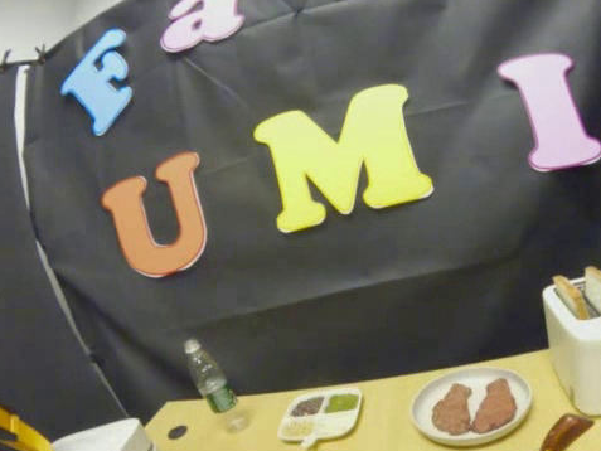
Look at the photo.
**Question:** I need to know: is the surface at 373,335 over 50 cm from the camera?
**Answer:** Yes.

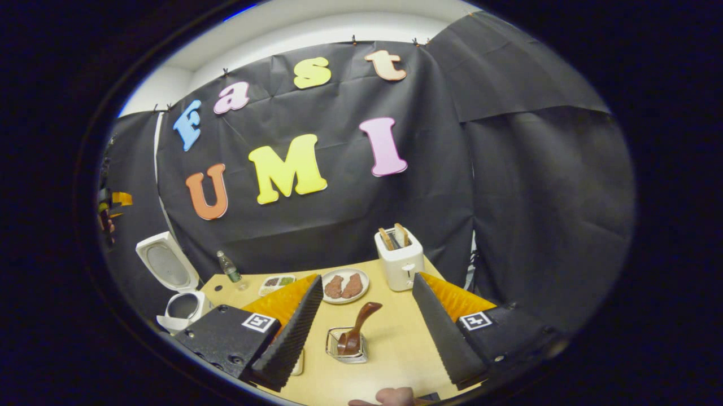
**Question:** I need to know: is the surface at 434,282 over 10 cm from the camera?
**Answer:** Yes.

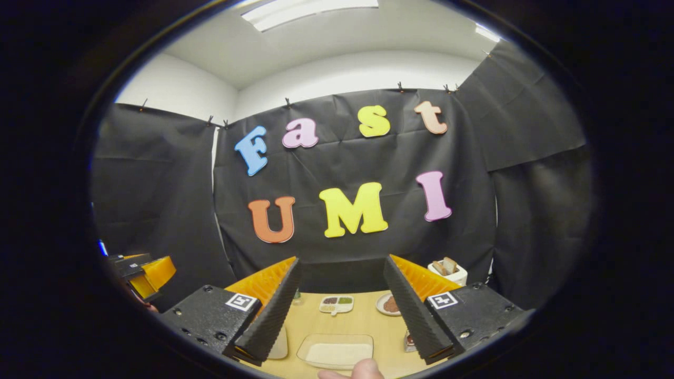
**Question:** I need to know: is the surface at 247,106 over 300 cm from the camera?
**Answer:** No.

